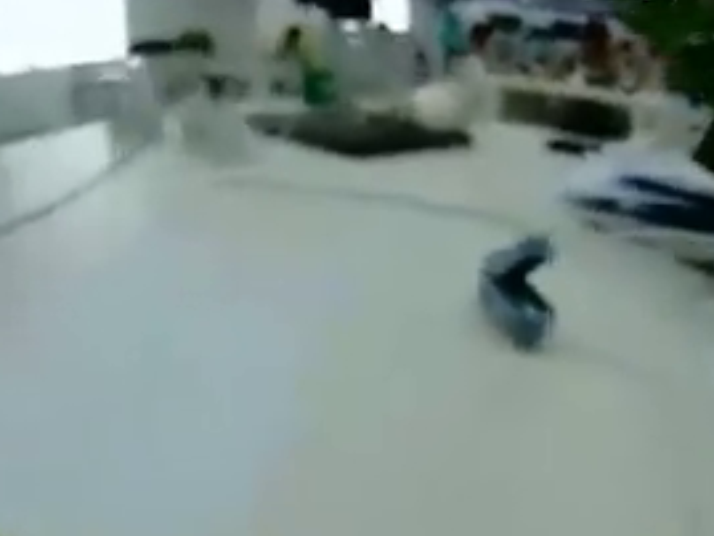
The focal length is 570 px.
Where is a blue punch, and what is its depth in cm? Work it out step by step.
Pixel: (516, 306)
Edge pixels: (516, 245), (516, 343)
Span in the image = 343 − 245 = 98 px
Real span ≈ 5.6 cm
Depth = focal length × real span ÷ span in the image = 570 × 5.6 ÷ 98 = 32.6 cm
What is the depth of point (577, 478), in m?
0.208
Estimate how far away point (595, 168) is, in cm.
63.9
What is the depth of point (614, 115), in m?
2.557
